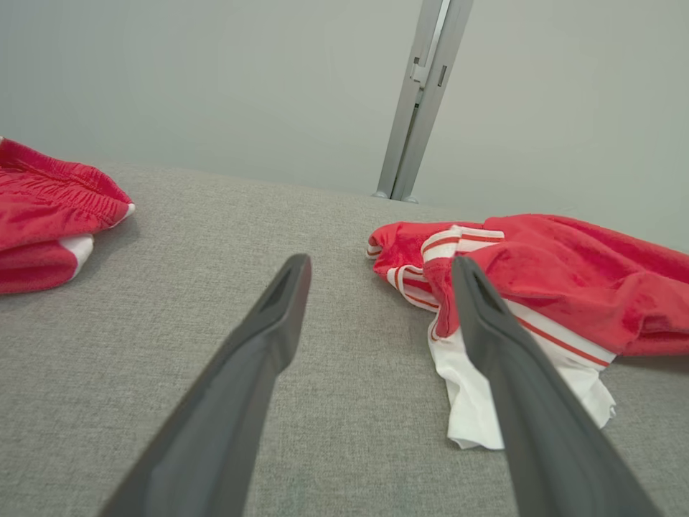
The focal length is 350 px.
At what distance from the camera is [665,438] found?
0.20 metres

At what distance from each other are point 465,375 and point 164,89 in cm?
67.2

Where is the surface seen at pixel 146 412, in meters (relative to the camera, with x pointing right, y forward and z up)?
(-0.094, 0.177, -0.074)

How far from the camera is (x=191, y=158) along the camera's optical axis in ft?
2.27

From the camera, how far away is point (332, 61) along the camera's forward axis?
0.59 m

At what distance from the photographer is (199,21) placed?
0.56 meters

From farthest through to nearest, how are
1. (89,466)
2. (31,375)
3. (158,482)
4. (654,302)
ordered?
(654,302) → (31,375) → (89,466) → (158,482)

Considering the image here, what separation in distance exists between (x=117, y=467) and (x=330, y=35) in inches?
24.46

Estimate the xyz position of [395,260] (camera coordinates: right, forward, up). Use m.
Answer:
(0.040, 0.263, 0.000)

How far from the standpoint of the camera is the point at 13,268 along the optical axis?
206 mm

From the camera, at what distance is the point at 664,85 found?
604mm

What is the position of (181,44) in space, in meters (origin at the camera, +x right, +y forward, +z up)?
(-0.265, 0.576, 0.355)

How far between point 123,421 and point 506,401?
0.18m

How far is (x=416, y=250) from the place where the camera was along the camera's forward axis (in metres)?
0.27

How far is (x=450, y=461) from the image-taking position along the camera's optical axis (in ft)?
0.58

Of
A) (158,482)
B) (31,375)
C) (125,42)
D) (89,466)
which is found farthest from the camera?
(125,42)

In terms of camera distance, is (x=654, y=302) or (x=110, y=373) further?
(x=654, y=302)

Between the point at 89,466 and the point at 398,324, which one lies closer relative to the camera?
the point at 89,466

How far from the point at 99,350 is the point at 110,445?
0.181 ft

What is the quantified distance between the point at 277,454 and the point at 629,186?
927 millimetres

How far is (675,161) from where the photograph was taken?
27.47 inches

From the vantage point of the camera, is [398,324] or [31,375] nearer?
[31,375]

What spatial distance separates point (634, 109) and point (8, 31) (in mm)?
1136
